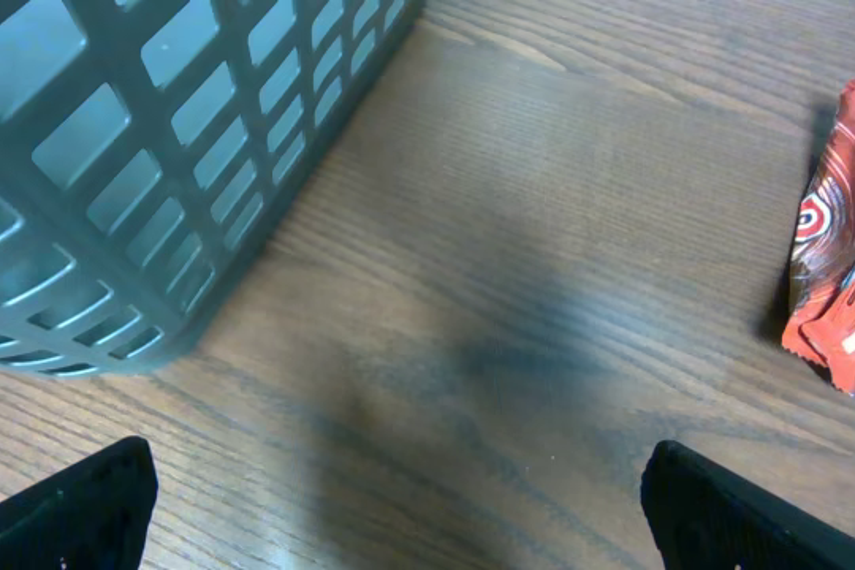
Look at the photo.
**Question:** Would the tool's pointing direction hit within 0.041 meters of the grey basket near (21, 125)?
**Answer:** nope

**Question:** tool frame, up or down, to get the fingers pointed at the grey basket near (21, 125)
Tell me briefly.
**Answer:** You'd move up.

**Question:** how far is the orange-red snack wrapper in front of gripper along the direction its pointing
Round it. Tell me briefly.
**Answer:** About 0.16 meters, forward only.

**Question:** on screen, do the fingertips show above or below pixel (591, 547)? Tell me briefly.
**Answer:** In the frame, the fingertips are above pixel (591, 547).

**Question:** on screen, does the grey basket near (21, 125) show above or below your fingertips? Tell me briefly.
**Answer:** The grey basket near (21, 125) appears above the fingertips in the image.

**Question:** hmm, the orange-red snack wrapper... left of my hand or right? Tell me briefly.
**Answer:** Right, judging by the image.

